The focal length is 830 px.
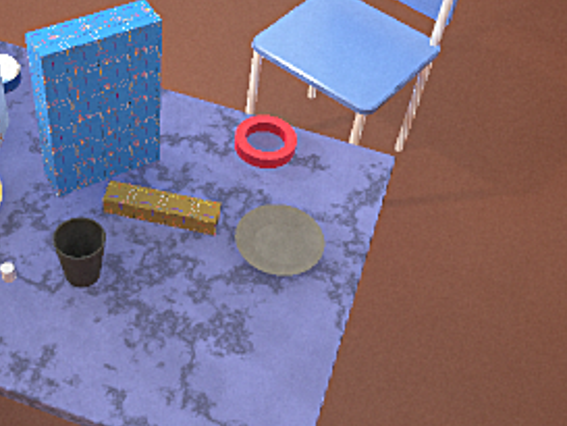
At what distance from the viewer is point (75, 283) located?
4.158 feet

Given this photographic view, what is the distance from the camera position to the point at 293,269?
1.339 metres

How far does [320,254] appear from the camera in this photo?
4.464ft

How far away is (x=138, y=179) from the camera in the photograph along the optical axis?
1.435 metres

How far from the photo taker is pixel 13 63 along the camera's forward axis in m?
1.534

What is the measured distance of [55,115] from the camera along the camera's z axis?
4.091ft

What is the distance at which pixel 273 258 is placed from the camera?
135.8 centimetres

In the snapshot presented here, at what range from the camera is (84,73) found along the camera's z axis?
1.222 metres

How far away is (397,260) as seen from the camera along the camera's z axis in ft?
8.511
